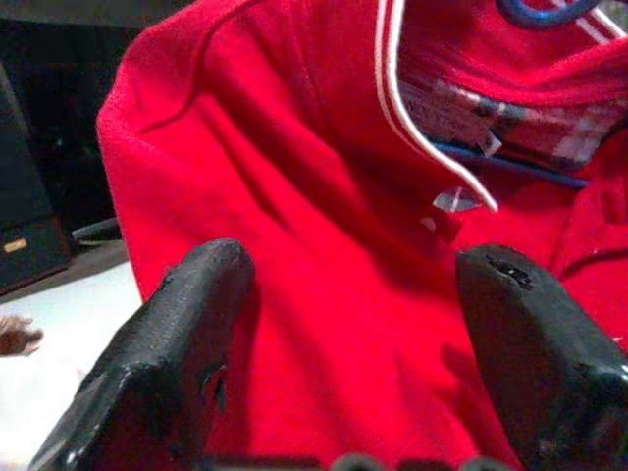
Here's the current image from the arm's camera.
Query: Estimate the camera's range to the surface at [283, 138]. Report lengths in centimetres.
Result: about 12.8 cm
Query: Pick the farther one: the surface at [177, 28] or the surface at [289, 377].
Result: the surface at [177, 28]
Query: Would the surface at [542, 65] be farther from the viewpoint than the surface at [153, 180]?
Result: yes
